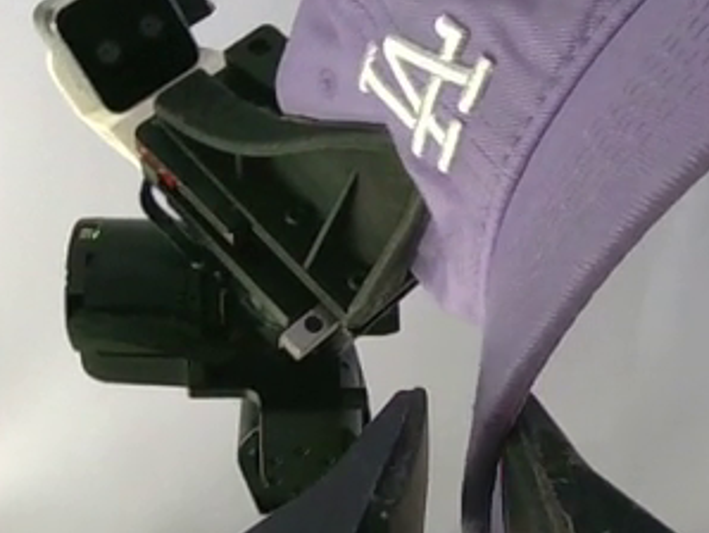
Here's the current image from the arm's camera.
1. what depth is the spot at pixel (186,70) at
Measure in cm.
35.0 cm
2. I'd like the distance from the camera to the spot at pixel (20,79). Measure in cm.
77.9 cm
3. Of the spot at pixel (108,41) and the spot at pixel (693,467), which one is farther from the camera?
the spot at pixel (693,467)
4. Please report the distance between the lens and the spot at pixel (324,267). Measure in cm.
29.3 cm
